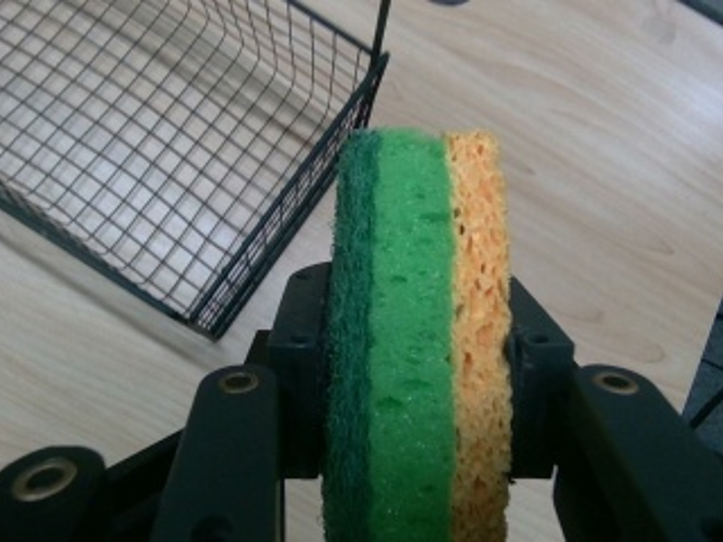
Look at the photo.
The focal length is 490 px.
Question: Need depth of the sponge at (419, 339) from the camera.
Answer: 0.070 meters.

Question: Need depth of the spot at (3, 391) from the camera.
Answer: 0.233 meters.

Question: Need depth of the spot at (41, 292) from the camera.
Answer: 0.246 meters.

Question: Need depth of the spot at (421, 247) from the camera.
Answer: 0.074 meters.

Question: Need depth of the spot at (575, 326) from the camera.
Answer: 0.278 meters.

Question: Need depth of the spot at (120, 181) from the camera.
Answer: 0.262 meters.

